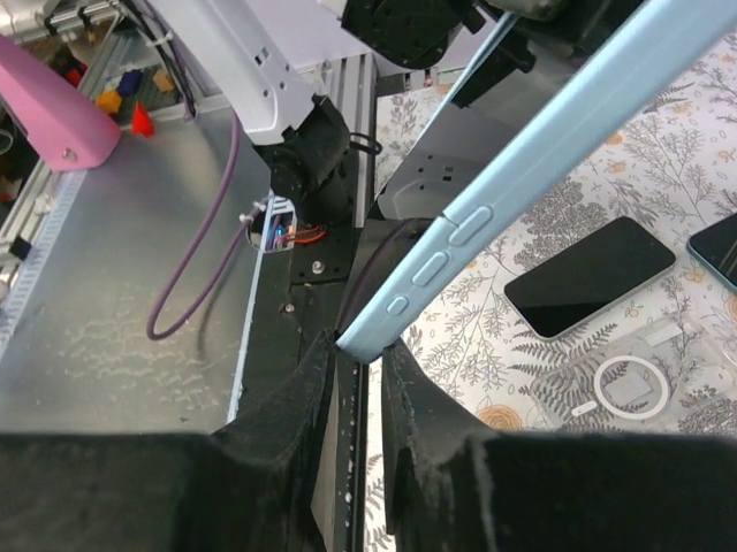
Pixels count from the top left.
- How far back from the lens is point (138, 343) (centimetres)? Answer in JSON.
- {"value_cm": 56.7}
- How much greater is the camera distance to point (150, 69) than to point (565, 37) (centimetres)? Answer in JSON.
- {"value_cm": 77.4}
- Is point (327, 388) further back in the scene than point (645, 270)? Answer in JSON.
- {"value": false}
